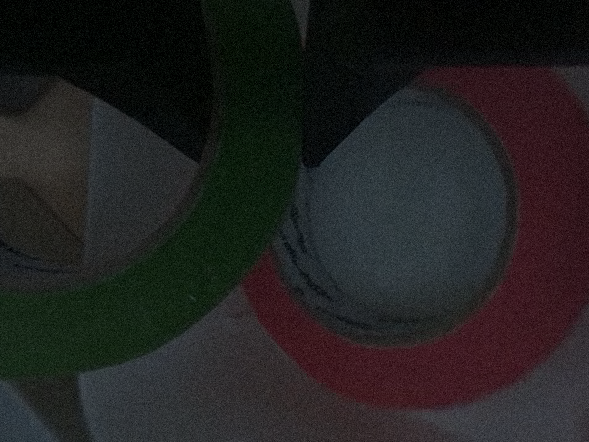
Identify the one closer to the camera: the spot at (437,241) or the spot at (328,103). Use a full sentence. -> Comparing how far the spot at (437,241) and the spot at (328,103) are from the camera, the nearer is the spot at (328,103).
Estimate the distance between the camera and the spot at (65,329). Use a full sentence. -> The spot at (65,329) has a depth from the camera of 3.3 inches.
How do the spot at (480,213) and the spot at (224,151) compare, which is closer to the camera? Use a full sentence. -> Weighing the spot at (480,213) against the spot at (224,151) for camera distance, the nearer is the spot at (224,151).
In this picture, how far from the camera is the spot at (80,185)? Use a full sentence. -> The range from the camera to the spot at (80,185) is 8.0 inches.
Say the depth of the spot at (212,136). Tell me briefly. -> The depth of the spot at (212,136) is 3.4 inches.
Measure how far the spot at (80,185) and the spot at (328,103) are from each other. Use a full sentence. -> From the spot at (80,185) to the spot at (328,103) it is 7.0 inches.
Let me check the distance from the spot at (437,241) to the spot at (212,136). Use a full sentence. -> The actual distance between the spot at (437,241) and the spot at (212,136) is close to 4.1 inches.
